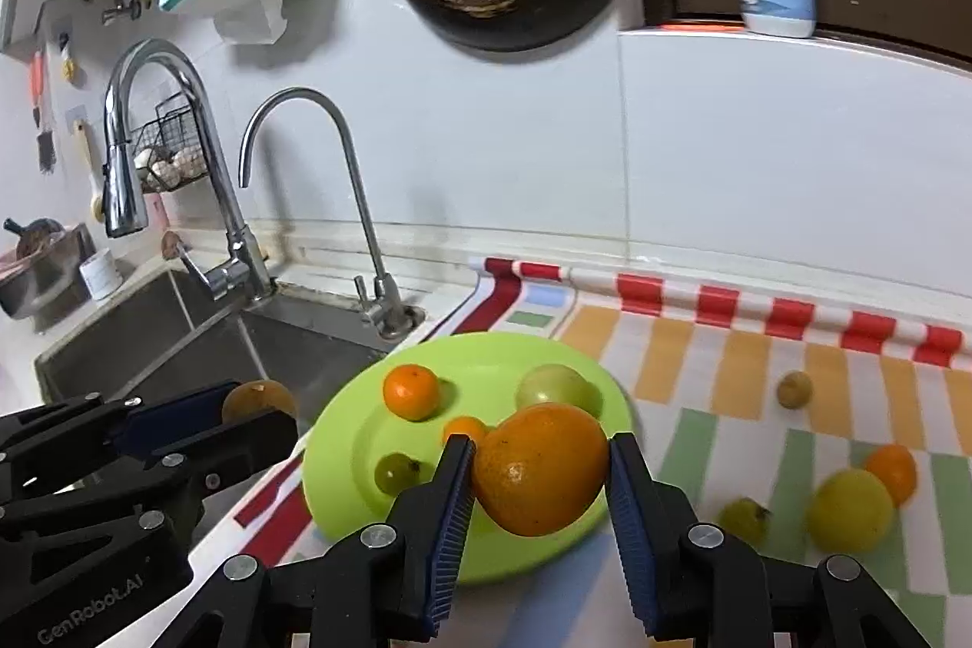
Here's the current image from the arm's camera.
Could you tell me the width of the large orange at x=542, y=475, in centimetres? 3.5
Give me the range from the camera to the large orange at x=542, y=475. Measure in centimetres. 10.3
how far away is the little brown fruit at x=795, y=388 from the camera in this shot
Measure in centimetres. 29.5
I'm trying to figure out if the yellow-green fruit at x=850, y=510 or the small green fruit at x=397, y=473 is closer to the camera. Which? yellow-green fruit
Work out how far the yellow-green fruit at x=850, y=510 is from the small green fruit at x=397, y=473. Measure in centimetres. 25.4
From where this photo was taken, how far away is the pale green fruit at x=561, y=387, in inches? 11.3
